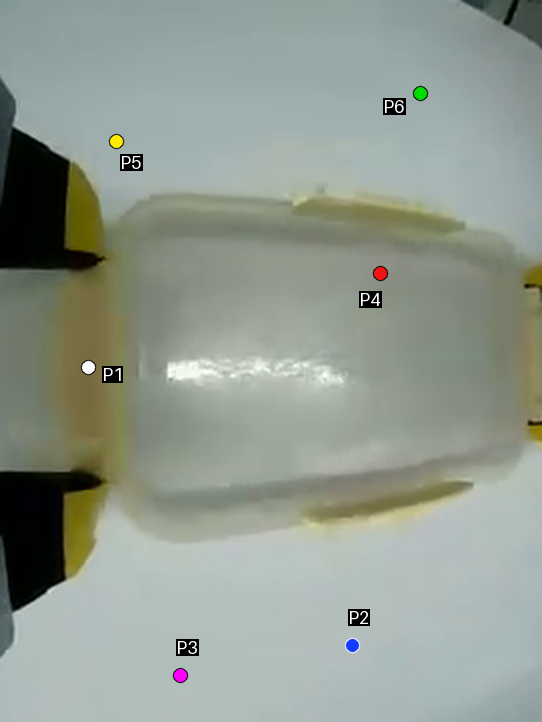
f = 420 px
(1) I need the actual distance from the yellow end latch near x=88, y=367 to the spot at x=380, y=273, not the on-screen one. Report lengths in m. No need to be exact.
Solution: 0.10
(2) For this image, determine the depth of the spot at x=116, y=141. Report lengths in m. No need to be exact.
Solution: 0.13
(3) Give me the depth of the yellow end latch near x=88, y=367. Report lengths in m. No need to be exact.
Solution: 0.12
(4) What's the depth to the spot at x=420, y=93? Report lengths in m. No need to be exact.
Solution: 0.17
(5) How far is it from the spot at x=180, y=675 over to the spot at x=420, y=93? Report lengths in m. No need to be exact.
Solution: 0.29
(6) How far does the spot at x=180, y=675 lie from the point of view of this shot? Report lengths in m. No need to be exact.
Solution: 0.14
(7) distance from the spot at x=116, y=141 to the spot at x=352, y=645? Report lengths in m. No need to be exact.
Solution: 0.23
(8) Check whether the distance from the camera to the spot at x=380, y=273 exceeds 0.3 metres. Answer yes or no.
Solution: no
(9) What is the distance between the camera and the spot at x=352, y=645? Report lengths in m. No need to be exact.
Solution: 0.16
